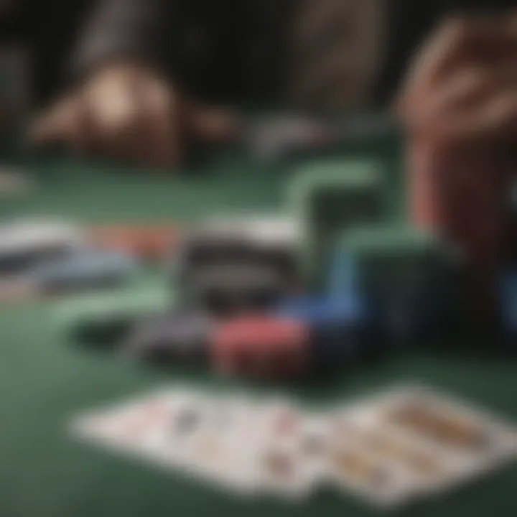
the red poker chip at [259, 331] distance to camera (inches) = 28.2
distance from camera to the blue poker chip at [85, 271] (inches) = 31.8
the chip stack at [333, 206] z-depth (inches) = 30.7
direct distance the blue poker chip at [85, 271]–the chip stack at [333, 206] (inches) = 4.2
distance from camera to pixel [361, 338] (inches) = 28.7
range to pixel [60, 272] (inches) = 31.8
